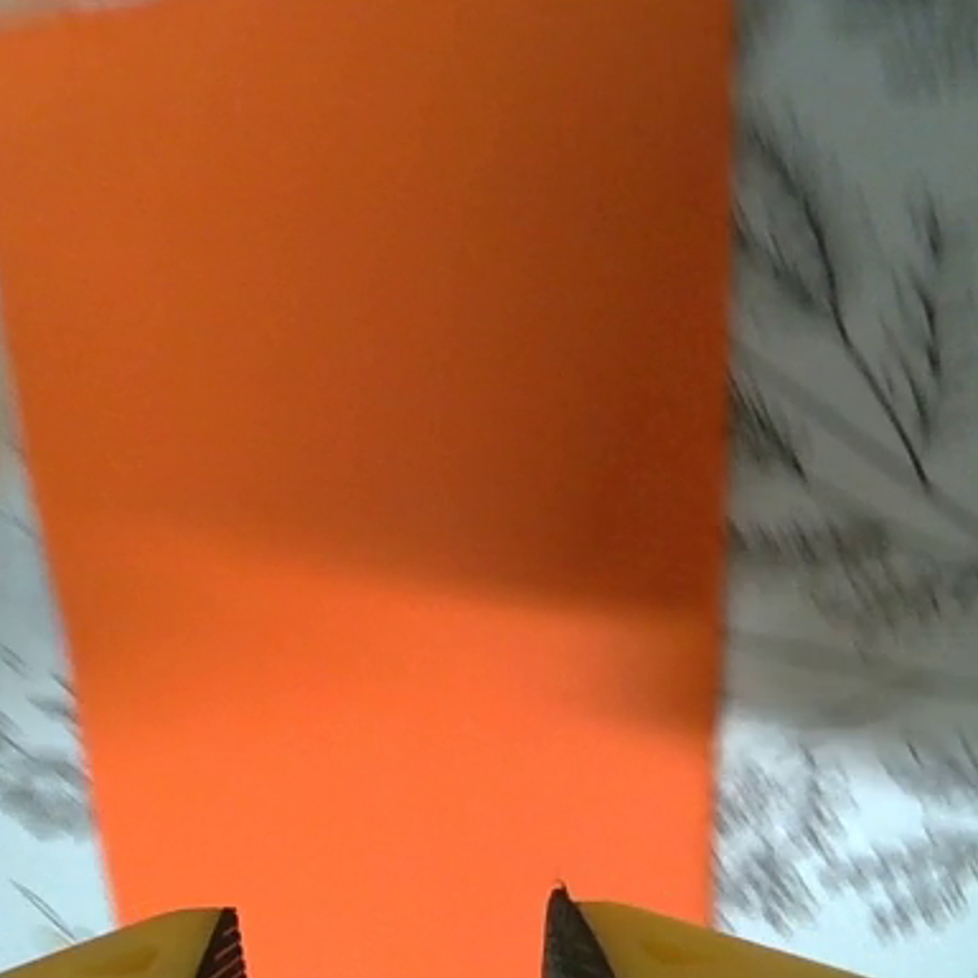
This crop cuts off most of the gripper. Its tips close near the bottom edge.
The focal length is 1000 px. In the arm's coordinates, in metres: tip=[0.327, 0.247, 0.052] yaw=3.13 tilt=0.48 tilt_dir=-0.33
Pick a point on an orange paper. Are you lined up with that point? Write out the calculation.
Orange paper: pixel (359, 240)
Going straight down, the gripper lands at: (527, 772)
Gap right in the image ≈ -0.021 m
Gap up in the image ≈ 0.065 m
Image right, in the arm's axes = (cos(yaw), sin(yaw)) = (cos(3.13), sin(3.13)) = (-1.000, 0.012)
Image up, in the arm's axes = (-sin(yaw), cos(yaw)) = (-0.012, -1.000)
Move = gap right × image right + gap up × image up = -0.021 × (-1.000, 0.012) + 0.065 × (-0.012, -1.000) = (0.020, -0.065) m
New position = tip + move = (0.327, 0.247) + (0.020, -0.065) = (0.347, 0.182) m
Length of the move = √(0.020² + (-0.065)²) = 0.068 m
Lined up (within 0.02 m)? 0.068 ≥ 0.02, so no
